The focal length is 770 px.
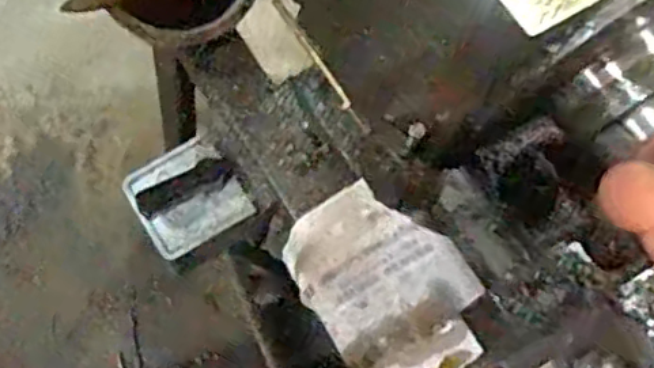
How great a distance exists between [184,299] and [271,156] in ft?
2.216

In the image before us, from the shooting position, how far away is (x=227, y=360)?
1.290 meters

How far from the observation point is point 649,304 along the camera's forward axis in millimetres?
433

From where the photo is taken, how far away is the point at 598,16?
378 millimetres

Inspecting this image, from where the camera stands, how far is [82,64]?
137.9 cm

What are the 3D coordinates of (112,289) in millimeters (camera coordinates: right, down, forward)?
(-377, 186, 1299)

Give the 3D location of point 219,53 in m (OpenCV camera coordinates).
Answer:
(-0.094, -0.113, 0.659)

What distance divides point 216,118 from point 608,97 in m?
0.350

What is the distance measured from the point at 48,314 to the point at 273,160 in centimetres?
79.4

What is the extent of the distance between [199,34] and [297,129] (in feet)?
0.388

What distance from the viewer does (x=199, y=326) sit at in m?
1.276

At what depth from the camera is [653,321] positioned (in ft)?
1.408

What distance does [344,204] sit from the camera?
62.6cm

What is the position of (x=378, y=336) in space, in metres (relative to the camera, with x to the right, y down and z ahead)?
(0.037, 0.117, 0.605)

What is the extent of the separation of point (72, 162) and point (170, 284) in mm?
325

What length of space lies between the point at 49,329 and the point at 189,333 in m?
0.248

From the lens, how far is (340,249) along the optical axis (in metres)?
0.630

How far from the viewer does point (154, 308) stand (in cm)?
127.8
